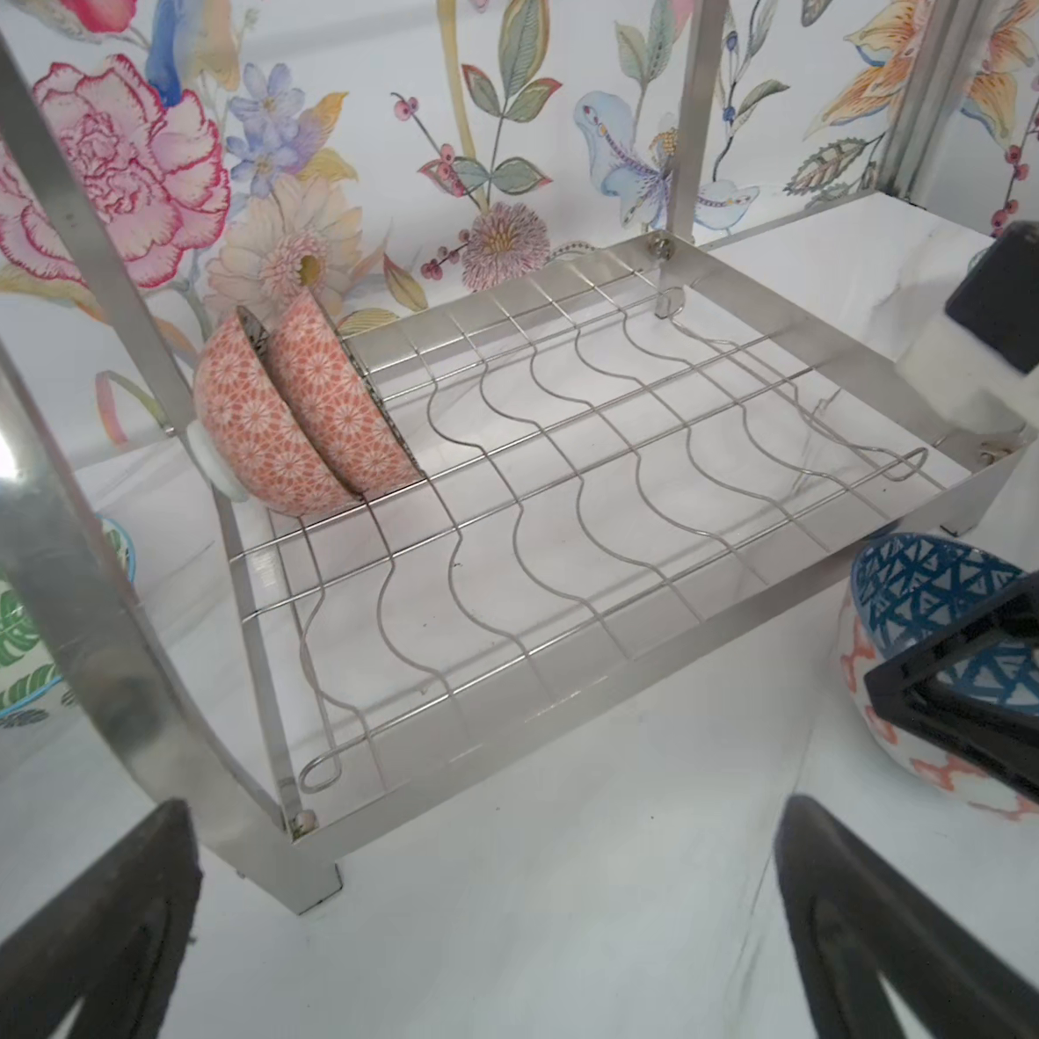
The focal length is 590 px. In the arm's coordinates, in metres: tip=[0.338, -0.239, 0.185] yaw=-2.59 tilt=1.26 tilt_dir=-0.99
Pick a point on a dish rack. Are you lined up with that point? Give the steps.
Dish rack: pixel (669, 447)
Going straight down, the gripper lands at: (528, 1003)
Error right in the image ≈ 0.106 m
Error up in the image ≈ 0.266 m
Image right, in the arm's axes = (cos(yaw), sin(yaw)) = (cos(-2.59), sin(-2.59)) = (-0.852, -0.524)
Image up, in the arm's axes = (-sin(yaw), cos(yaw)) = (0.524, -0.852)
Move = error right * image right + error up * image up = 0.106 * (-0.852, -0.524) + 0.266 * (0.524, -0.852) = (0.049, -0.282) m
New position = tip + move = (0.338, -0.239) + (0.049, -0.282) = (0.387, -0.521) m
Length of the move = sqrt(0.049^2 + (-0.282)^2) = 0.286 m
Lined up (within 0.02 m)? 0.286 >= 0.02, so no
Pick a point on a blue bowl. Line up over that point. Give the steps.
Blue bowl: pixel (921, 579)
Going straight down, the gripper lands at: (528, 1003)
Error right in the image ≈ 0.162 m
Error up in the image ≈ 0.111 m
Image right, in the arm's axes = (cos(yaw), sin(yaw)) = (cos(-2.59), sin(-2.59)) = (-0.852, -0.524)
Image up, in the arm's axes = (-sin(yaw), cos(yaw)) = (0.524, -0.852)
Move = error right * image right + error up * image up = 0.162 * (-0.852, -0.524) + 0.111 * (0.524, -0.852) = (-0.080, -0.179) m
New position = tip + move = (0.338, -0.239) + (-0.080, -0.179) = (0.258, -0.418) m
Length of the move = sqrt((-0.080)^2 + (-0.179)^2) = 0.196 m
Lined up to begin with (within 0.02 m)? 0.196 >= 0.02, so no
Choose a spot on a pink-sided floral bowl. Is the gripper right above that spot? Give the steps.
Pink-sided floral bowl: pixel (247, 417)
Going straight down, the gripper lands at: (528, 1003)
Error right in the image ≈ -0.117 m
Error up in the image ≈ 0.189 m
Image right, in the arm's axes = (cos(yaw), sin(yaw)) = (cos(-2.59), sin(-2.59)) = (-0.852, -0.524)
Image up, in the arm's axes = (-sin(yaw), cos(yaw)) = (0.524, -0.852)
Move = error right * image right + error up * image up = -0.117 * (-0.852, -0.524) + 0.189 * (0.524, -0.852) = (0.199, -0.100) m
New position = tip + move = (0.338, -0.239) + (0.199, -0.100) = (0.537, -0.339) m
Length of the move = sqrt(0.199^2 + (-0.100)^2) = 0.223 m
Lined up (within 0.02 m)? 0.223 >= 0.02, so no
